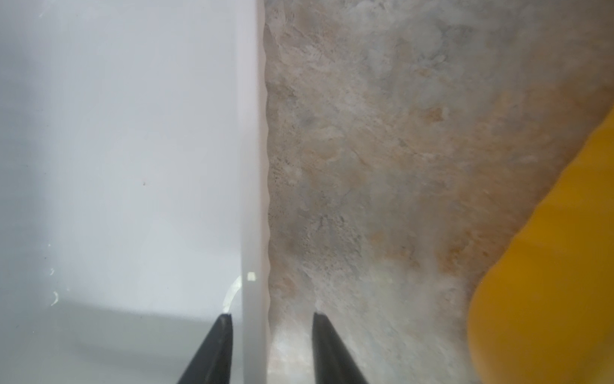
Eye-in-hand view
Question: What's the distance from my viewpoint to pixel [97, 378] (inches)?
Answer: 5.5 inches

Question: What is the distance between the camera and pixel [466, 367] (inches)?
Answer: 5.1 inches

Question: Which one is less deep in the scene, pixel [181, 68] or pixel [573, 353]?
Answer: pixel [573, 353]

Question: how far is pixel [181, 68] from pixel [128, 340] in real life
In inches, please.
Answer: 5.9 inches

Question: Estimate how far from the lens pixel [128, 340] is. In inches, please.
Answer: 5.5 inches

